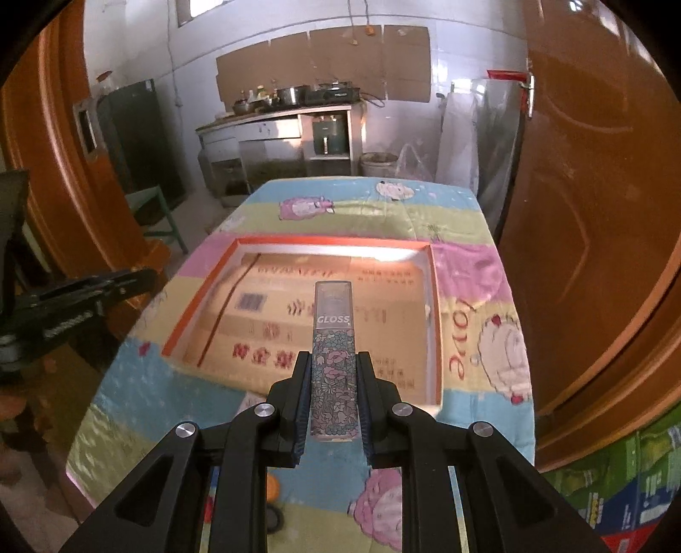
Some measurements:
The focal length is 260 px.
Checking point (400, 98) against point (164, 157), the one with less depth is point (400, 98).
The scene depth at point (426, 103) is 5 feet.
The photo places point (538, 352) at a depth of 2 feet.
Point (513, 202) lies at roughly 3 feet from the camera.
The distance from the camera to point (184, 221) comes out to 7 feet.
